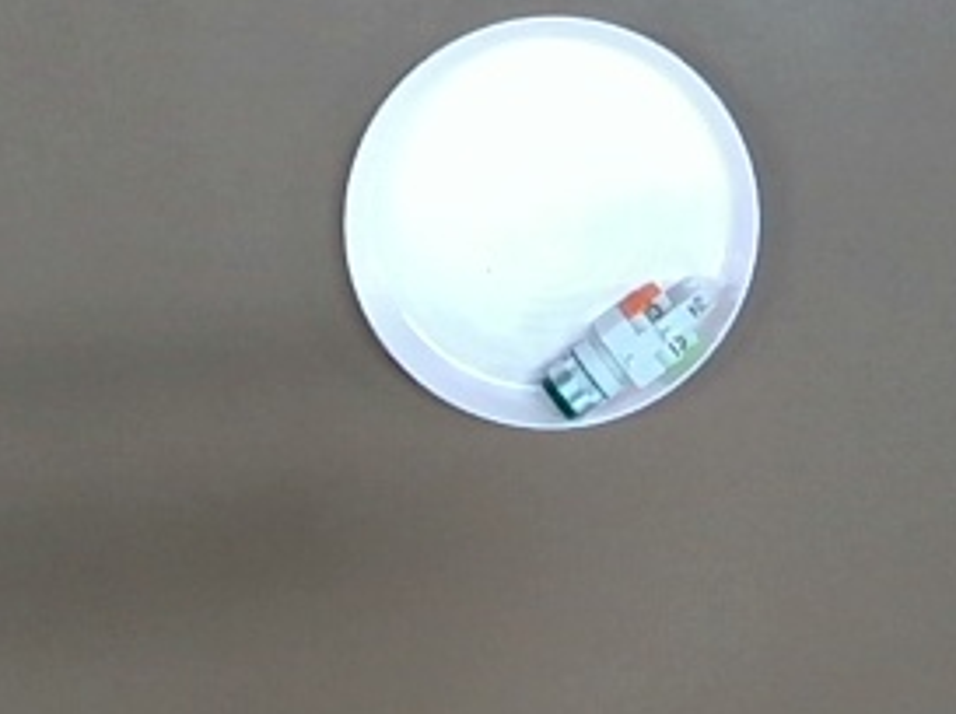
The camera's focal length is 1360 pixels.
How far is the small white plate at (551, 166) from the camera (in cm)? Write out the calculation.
True span ≈ 18.5 cm
Opposite edges: (344, 224), (758, 224)
Apparent span = 758 - 344 = 414 px
Depth = focal length * true span / apparent span = 1360 * 18.5 / 414 = 60.8 cm
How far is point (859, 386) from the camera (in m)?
0.627
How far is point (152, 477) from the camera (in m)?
0.646
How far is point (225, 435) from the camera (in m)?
0.642
